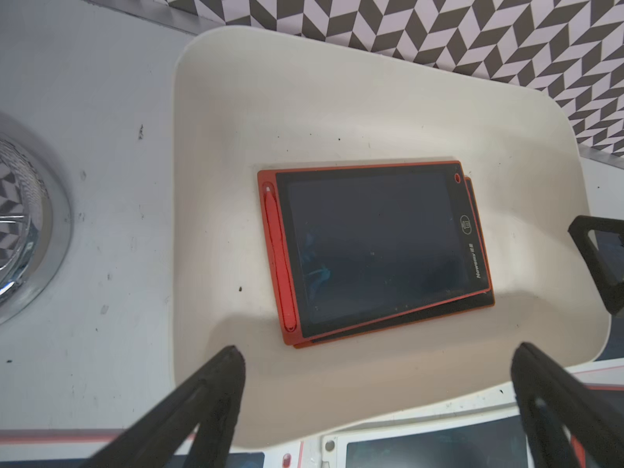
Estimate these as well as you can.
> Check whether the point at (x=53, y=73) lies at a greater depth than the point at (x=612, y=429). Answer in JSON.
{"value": true}
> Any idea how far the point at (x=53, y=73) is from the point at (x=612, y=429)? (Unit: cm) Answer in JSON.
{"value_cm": 36.9}
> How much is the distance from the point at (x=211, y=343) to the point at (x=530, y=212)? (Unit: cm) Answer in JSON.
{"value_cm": 36.6}
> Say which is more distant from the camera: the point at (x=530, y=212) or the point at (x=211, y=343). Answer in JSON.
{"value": "point at (x=530, y=212)"}
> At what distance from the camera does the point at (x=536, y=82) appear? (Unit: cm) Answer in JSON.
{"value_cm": 28.3}
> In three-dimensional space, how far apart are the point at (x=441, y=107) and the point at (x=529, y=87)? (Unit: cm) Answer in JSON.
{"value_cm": 12.7}
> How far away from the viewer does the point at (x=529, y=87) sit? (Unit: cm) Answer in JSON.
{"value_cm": 28.7}
